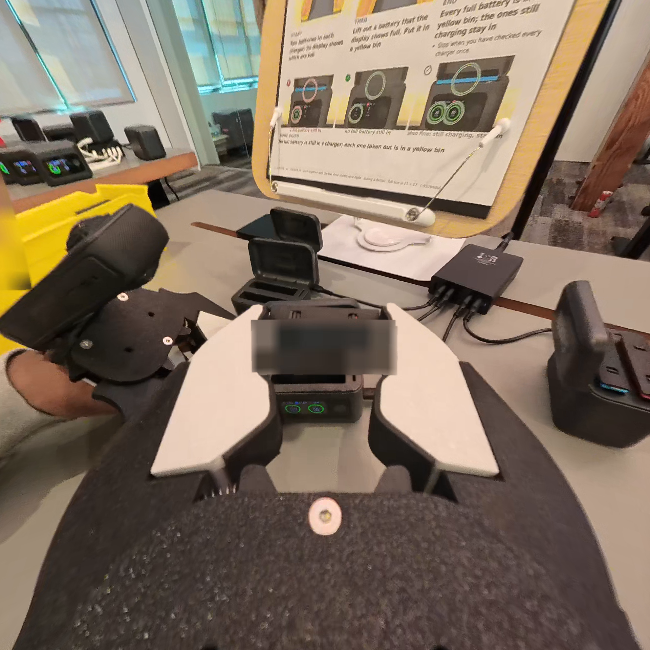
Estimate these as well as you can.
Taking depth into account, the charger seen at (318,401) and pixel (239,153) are 491.3 centimeters apart.
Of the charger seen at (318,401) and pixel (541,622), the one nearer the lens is pixel (541,622).
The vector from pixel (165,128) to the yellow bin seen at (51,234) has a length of 439.6 centimeters.
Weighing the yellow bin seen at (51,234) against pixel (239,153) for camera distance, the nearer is the yellow bin seen at (51,234).
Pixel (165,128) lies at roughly 352.9 centimeters from the camera.
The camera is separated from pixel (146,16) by 281.3 centimeters.
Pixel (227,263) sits 43.3 centimeters from the camera.
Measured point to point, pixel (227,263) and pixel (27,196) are 37.5 centimeters apart.
